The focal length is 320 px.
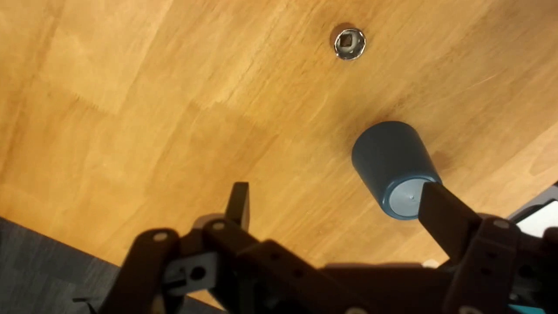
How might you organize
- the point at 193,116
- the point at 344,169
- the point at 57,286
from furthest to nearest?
the point at 57,286 > the point at 344,169 > the point at 193,116

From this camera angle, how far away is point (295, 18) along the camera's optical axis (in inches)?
11.37

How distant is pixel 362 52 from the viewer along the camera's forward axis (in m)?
0.297

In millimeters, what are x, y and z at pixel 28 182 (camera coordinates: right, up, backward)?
(-304, -30, -387)

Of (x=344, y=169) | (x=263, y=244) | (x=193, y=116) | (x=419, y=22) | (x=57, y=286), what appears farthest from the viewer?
(x=57, y=286)

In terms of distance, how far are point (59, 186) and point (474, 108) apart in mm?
480

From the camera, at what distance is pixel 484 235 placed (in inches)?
4.29

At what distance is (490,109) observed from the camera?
0.332m

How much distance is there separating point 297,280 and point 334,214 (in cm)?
33.6

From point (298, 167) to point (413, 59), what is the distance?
162 millimetres

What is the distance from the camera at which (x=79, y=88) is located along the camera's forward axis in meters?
0.325

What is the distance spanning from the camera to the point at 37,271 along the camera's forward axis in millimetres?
1587

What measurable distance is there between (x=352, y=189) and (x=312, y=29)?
0.191m

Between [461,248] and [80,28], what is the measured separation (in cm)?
34.5

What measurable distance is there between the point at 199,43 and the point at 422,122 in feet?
0.791

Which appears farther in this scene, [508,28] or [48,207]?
[48,207]

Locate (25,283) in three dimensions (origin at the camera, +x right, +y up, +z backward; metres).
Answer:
(-1.304, -0.641, -1.639)

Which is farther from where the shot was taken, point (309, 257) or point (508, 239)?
point (309, 257)

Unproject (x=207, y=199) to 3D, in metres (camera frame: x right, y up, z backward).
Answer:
(-0.090, -0.050, -0.396)

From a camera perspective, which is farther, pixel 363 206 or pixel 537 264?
pixel 363 206

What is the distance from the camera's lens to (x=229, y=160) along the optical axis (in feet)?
1.201

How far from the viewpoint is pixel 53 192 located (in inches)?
15.49

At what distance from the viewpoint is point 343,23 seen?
0.291m
